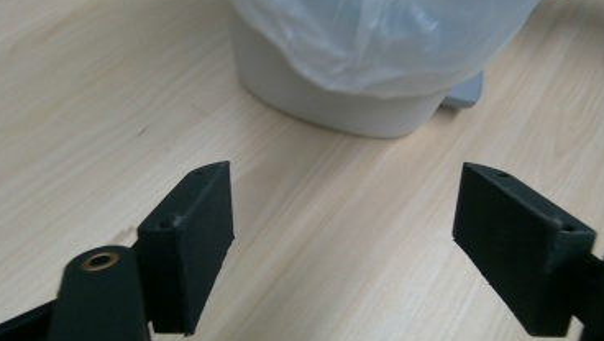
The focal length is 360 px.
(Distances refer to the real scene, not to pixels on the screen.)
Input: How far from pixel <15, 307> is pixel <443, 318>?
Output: Looks like 264mm.
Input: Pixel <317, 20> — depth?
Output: Estimated at 156mm.
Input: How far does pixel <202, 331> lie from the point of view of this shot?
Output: Maybe 218mm.
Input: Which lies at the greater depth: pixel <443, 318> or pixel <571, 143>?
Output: Pixel <571, 143> is the farther one.
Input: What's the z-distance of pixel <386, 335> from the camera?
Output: Around 226mm.
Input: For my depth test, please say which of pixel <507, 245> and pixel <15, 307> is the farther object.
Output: Pixel <15, 307> sits farther back.
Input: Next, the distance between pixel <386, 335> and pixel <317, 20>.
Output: About 191mm, straight-line.
